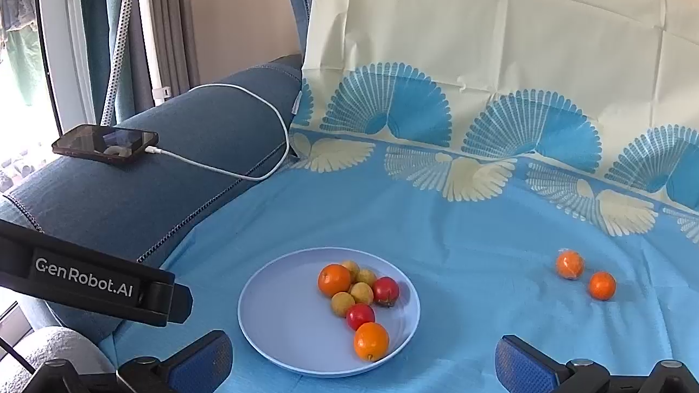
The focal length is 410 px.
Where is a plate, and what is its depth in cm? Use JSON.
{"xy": [271, 328], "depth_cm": 41.9}
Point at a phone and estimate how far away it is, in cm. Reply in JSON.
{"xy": [105, 142], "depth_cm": 44.1}
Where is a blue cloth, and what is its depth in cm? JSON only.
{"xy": [477, 365], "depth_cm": 38.2}
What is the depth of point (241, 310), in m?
0.409
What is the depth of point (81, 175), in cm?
39.6
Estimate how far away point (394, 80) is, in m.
0.741
